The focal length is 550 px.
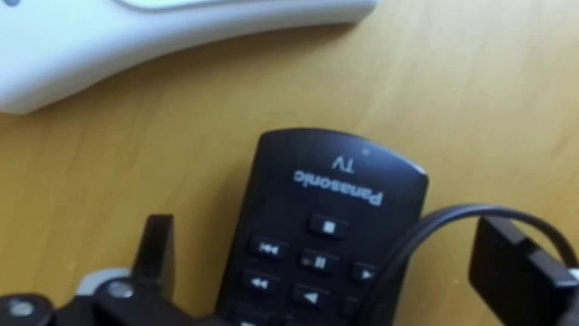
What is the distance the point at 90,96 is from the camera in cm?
17.6

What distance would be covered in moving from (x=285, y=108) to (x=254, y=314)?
68 millimetres

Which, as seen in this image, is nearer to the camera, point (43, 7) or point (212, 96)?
point (43, 7)

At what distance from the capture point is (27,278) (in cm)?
16.9

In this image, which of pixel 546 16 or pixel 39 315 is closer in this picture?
pixel 39 315

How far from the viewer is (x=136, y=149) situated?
176mm

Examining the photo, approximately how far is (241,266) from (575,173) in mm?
115

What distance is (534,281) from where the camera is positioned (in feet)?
0.449

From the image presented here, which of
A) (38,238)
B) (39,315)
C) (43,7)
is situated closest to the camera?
(39,315)

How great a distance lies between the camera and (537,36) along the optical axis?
0.196 meters

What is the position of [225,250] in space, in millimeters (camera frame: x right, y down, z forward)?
(-21, 28, 178)

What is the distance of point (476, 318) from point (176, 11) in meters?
0.135

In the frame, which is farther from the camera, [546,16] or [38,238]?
[546,16]

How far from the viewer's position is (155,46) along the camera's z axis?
154 millimetres

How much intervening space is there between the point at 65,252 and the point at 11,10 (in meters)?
0.076

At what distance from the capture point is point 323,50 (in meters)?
0.186

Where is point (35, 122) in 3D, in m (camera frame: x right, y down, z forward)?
(-0.083, -0.013, 0.173)

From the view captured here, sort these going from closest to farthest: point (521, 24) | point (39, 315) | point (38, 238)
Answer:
point (39, 315)
point (38, 238)
point (521, 24)

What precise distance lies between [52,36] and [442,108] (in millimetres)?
124

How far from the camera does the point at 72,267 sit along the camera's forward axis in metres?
0.171

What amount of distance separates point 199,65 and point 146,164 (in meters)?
0.037

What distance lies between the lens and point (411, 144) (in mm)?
188

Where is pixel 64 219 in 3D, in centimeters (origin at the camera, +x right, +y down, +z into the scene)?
(-7.3, 1.9, 17.2)
